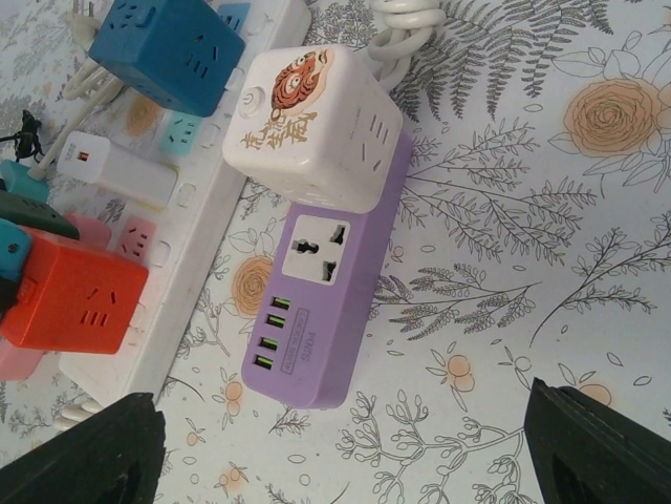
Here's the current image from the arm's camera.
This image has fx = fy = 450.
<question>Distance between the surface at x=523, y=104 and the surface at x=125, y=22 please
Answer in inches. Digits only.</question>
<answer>9.2</answer>
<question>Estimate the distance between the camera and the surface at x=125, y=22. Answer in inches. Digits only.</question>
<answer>10.6</answer>
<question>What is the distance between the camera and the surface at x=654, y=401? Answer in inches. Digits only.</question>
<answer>6.8</answer>
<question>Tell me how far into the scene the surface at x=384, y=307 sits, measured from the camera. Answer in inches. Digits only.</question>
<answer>9.5</answer>
